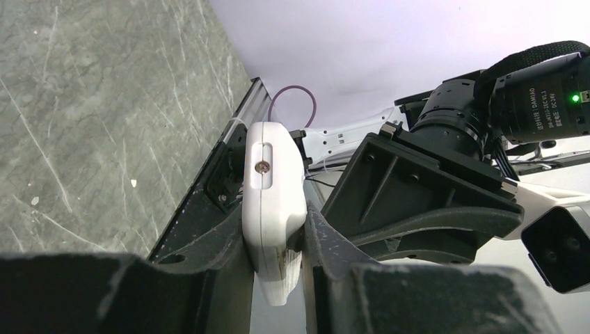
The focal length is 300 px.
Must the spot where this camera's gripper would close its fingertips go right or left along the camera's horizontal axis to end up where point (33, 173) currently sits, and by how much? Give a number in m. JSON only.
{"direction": "left", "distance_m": 0.236}

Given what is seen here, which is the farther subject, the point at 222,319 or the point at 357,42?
the point at 357,42

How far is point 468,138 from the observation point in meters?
0.214

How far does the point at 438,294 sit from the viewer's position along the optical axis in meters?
0.032

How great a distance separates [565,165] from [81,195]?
84.9 centimetres

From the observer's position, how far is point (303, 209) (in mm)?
99

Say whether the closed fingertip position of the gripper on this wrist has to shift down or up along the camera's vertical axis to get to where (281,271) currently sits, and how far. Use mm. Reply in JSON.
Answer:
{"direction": "down", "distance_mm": 19}

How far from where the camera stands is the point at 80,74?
335 mm

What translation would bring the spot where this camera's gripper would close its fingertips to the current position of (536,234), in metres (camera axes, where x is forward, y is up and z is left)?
(0.040, -0.025, -0.160)

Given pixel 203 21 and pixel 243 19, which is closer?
pixel 203 21

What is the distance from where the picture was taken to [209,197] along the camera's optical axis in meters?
0.493

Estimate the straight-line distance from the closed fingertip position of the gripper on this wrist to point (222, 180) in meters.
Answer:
0.396

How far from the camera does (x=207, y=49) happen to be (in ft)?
1.906

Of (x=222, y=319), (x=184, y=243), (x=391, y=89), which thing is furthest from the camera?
(x=391, y=89)

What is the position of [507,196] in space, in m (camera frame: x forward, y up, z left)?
(0.175, -0.016, -0.125)

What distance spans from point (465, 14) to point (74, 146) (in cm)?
72.1

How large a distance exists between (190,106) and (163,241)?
228 mm

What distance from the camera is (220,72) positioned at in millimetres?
610

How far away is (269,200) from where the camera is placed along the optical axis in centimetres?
9.2

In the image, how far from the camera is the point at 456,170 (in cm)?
18.6

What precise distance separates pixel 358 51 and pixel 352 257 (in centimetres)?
68.0

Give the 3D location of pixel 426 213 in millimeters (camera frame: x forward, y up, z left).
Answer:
(173, -26, -77)

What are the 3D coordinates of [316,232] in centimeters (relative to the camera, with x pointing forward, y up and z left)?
(10.0, -2.1, -0.7)

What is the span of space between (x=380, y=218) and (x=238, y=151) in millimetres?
416

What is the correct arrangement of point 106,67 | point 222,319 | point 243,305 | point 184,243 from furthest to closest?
1. point 184,243
2. point 106,67
3. point 243,305
4. point 222,319

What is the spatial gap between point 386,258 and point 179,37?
48.9 cm
